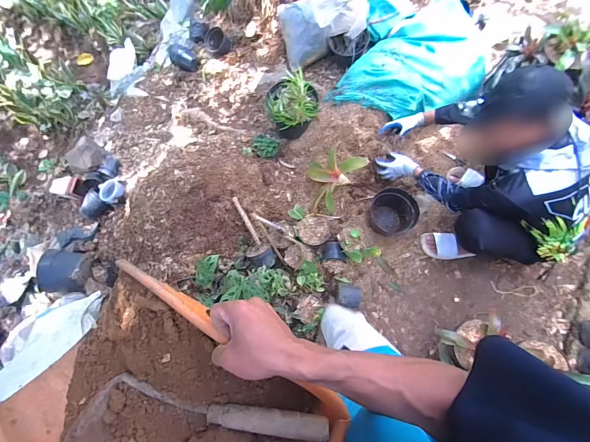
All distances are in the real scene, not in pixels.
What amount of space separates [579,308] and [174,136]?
222.3 centimetres

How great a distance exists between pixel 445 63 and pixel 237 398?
69.84 inches

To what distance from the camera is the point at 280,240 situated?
1.42 m

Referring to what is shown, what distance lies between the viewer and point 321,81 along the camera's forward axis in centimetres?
178.0

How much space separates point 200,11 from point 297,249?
6.084 feet

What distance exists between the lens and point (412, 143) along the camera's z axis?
157.8 cm

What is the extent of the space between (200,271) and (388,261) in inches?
33.82

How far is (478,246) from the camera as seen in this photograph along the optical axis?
3.508 ft

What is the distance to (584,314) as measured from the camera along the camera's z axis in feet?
4.08

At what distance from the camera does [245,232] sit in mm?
1405

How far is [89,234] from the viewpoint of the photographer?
1664 millimetres

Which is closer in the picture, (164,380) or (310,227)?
(164,380)

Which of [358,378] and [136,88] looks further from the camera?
[136,88]

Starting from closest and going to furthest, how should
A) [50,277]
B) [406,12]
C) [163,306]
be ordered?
1. [163,306]
2. [50,277]
3. [406,12]

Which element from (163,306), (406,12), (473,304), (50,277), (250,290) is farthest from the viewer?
(406,12)

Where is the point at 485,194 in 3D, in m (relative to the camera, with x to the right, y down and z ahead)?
(0.658, -0.090, 1.021)

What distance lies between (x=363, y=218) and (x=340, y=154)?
33.1 centimetres

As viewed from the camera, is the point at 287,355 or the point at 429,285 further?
the point at 429,285

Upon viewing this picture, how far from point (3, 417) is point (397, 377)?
1.645 ft

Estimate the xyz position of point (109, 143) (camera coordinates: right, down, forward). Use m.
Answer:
(-1.196, -0.501, 1.944)

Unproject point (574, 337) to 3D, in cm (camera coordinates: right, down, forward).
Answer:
(116.3, 48.7, 121.9)

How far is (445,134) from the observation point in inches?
63.60

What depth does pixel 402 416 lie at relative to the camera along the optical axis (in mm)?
328
